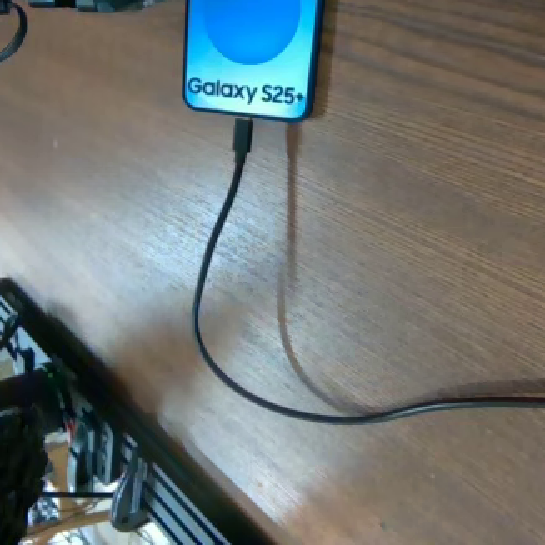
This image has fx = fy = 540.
* **jaw tips to the phone at pixel [255, 5] forward along the approach axis (centimeters):** 24.3
* **lateral correction for the phone at pixel [255, 5] (centimeters; use signs: + is right):** -2.4
* **Tool tip up/down in camera frame to the phone at pixel [255, 5]:** up
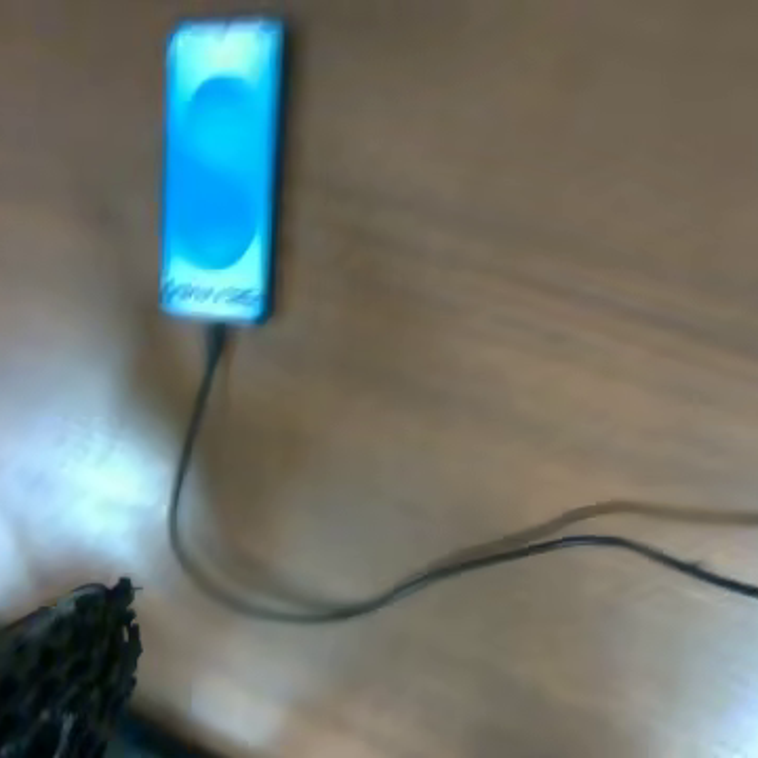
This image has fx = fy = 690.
* **jaw tips to the phone at pixel [224, 53] forward along the approach axis (centimeters):** 33.6
* **lateral correction for the phone at pixel [224, 53] (centimeters; count right as positive):** -12.8
* **Tool tip up/down in camera frame to the phone at pixel [224, 53]:** up
